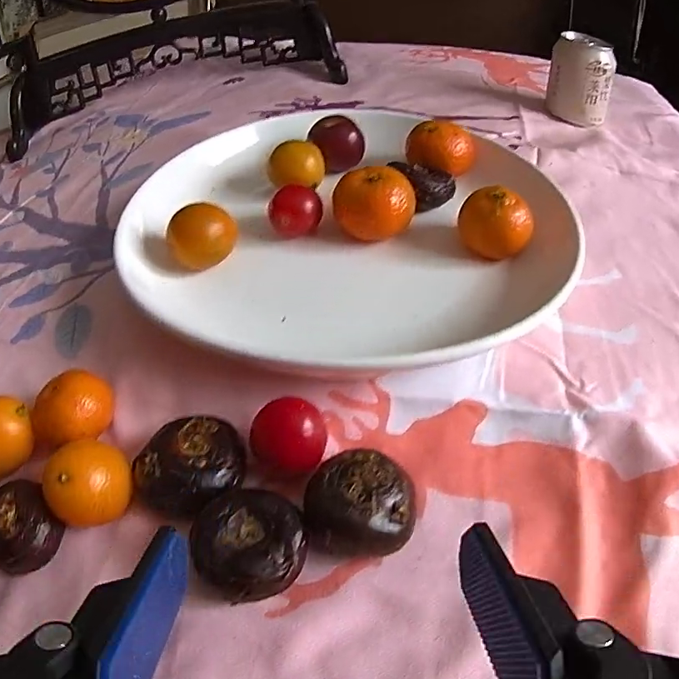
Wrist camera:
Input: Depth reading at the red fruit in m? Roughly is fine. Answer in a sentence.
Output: The camera's distance to the red fruit comes out to 0.18 metres.
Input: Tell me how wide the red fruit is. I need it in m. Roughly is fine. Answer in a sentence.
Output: The real width of the red fruit is roughly 0.03 metres.
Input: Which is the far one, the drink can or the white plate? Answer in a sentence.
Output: Of the drink can and the white plate, the one with the larger depth is the drink can.
